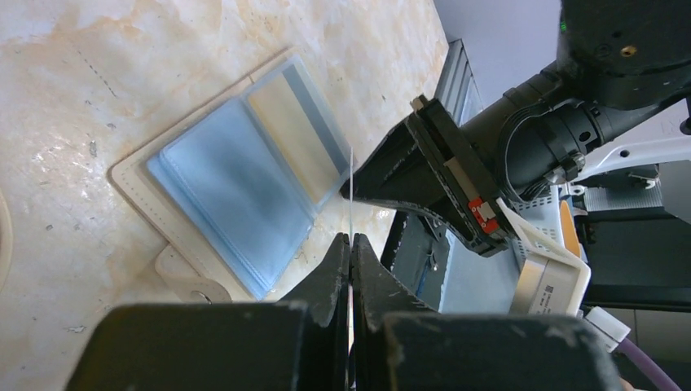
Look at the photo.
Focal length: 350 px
Ranking point (193,86) and point (292,72) by depth, the farther comes out as point (292,72).
Ranking point (491,115) and point (146,94) by depth, the farther comes out as point (491,115).
Ranking point (402,147) and point (547,172) by depth, the farther comes out as point (402,147).
Point (292,72) and point (491,115) sit about 13.8 cm from each other.
Along the camera's viewing axis, point (221,196) is 18.2 cm out.
distance from point (193,86) to point (146,94) is roughly 2.7 cm
